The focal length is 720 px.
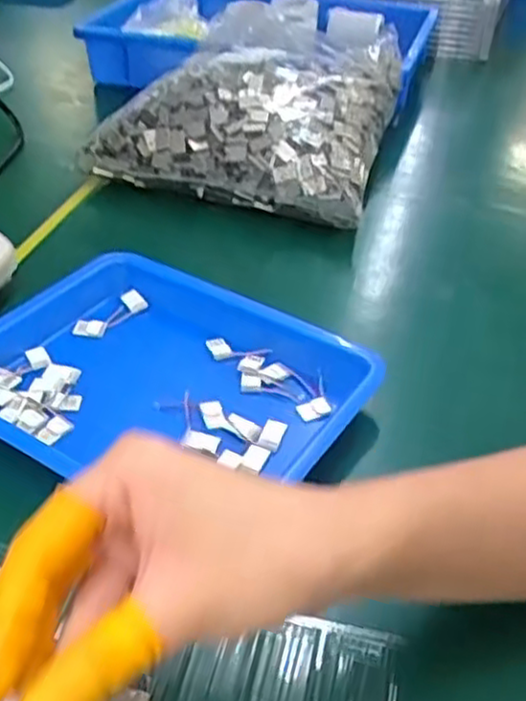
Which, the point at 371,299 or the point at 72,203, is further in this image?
the point at 72,203

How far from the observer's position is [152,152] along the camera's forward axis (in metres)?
0.57

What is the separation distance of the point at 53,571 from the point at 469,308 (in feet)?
1.24

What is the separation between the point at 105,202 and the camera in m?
0.61

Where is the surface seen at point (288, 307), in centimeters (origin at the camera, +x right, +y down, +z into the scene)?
(2.1, -3.5, 59.5)

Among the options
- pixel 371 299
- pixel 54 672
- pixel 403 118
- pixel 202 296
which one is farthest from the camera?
pixel 403 118

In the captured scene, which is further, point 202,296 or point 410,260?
point 410,260

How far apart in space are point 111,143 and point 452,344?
0.31m

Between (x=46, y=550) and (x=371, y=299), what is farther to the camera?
(x=371, y=299)

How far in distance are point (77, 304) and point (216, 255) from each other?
0.491 feet

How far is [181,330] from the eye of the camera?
1.535ft

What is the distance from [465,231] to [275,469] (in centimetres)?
30.5

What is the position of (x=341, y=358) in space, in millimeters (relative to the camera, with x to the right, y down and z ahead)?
(46, 5, 428)

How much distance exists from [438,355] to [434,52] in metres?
0.49

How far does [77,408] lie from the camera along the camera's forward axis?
406 mm

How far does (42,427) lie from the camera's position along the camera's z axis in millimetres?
388

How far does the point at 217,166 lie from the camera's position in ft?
1.84

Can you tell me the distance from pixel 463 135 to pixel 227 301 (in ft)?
1.65

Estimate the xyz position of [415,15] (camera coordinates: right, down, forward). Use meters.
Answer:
(0.172, -0.377, 0.830)

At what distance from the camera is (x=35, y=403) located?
15.83 inches

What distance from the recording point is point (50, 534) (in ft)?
0.68

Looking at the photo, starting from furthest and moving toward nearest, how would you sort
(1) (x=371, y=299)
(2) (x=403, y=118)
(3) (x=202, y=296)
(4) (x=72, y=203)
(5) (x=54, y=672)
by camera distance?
1. (2) (x=403, y=118)
2. (4) (x=72, y=203)
3. (1) (x=371, y=299)
4. (3) (x=202, y=296)
5. (5) (x=54, y=672)

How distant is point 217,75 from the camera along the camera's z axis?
0.59m
